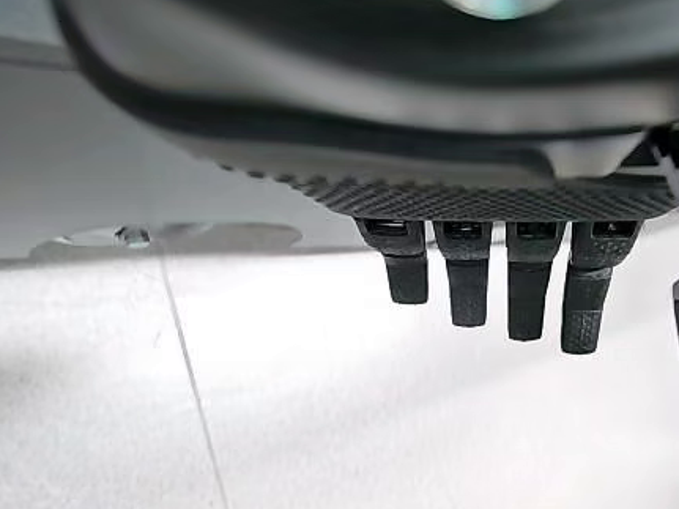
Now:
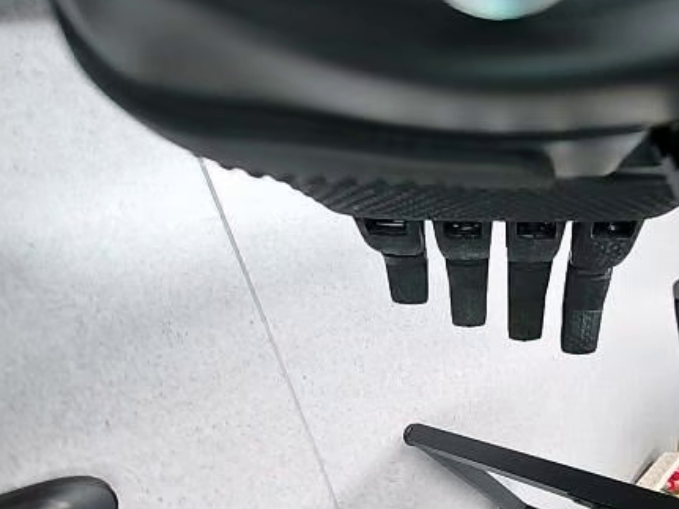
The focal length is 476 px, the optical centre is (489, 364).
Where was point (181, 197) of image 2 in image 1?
[165, 396]
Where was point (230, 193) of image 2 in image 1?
[211, 388]
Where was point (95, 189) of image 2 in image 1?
[88, 395]
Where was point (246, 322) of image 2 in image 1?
[207, 504]
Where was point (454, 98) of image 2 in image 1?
on the gripper
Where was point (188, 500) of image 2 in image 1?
out of view
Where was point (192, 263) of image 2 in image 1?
[164, 453]
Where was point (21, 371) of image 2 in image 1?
out of view
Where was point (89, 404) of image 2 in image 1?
out of view
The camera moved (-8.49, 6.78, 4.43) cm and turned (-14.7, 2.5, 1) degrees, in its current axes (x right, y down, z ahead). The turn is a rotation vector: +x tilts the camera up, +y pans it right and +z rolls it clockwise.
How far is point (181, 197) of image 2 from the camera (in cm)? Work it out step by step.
Match in image 1: (165, 396)
Lens distortion: small
Corrected for the turn = (165, 396) rotated by (14.7, -2.5, -1) degrees = (128, 278)
Disparity in y = 278 - 197 = 81 px
Pixels from centre = 278 - 364 = -86 px
Depth = (focal length * move down - pixels from centre * move ahead) / disparity = (476 * 6.78 - (-86) * 4.43) / 81 = (3227.28 - (-380.98)) / 81 = 3608.26 / 81 = 44.5 cm
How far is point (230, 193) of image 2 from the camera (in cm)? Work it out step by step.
Match in image 1: (211, 388)
Lens distortion: small
Corrected for the turn = (211, 388) rotated by (14.7, -2.5, -1) degrees = (176, 269)
Disparity in y = 269 - 193 = 76 px
Pixels from centre = 269 - 364 = -95 px
Depth = (focal length * move down - pixels from centre * move ahead) / disparity = (476 * 6.78 - (-95) * 4.43) / 76 = (3227.28 - (-420.85)) / 76 = 3648.13 / 76 = 48.0 cm
